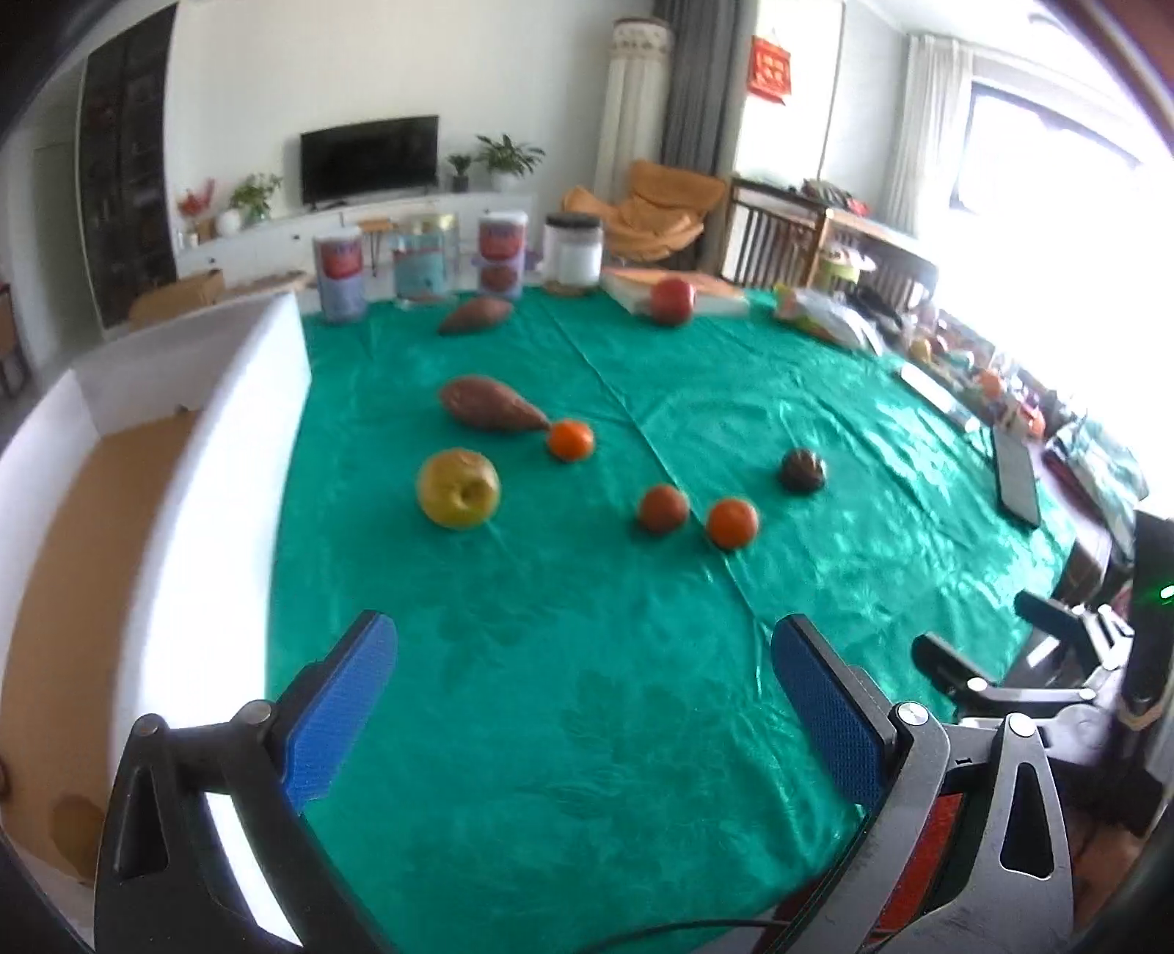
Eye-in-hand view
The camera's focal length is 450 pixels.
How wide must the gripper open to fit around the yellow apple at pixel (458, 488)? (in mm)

50

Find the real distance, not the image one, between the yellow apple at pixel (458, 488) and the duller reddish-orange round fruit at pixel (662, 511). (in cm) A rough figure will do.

12

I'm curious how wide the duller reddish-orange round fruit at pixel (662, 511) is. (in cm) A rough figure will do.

3

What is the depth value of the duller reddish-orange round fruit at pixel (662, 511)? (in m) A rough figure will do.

0.28

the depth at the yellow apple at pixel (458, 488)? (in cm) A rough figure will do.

25

